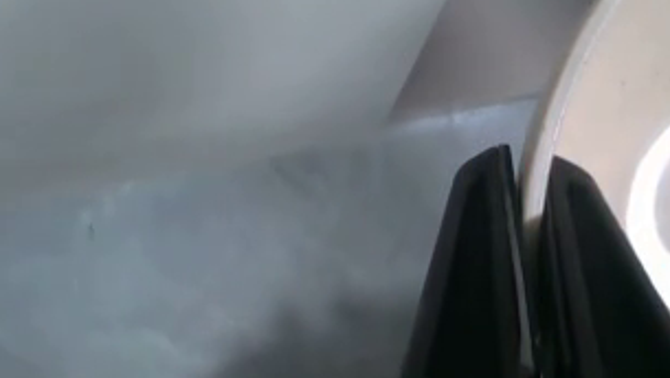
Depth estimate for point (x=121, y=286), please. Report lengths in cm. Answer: 74.6
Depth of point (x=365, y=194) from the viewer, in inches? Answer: 31.6
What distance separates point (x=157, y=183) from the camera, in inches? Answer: 30.4
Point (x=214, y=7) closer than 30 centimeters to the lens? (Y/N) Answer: N
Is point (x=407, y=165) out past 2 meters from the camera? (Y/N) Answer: N
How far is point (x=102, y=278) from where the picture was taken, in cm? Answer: 74.4
